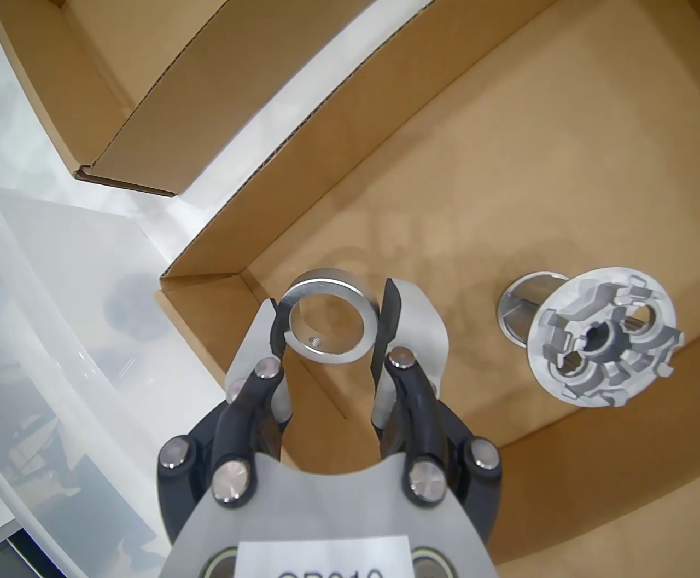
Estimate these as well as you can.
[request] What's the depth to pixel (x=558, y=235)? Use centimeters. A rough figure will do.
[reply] Depth: 14 cm.
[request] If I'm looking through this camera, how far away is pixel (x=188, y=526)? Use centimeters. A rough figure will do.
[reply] It's about 5 cm away.
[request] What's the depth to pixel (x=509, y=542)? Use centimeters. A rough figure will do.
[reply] 12 cm from the camera.
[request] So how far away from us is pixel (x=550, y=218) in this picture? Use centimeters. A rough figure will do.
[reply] Depth: 14 cm.
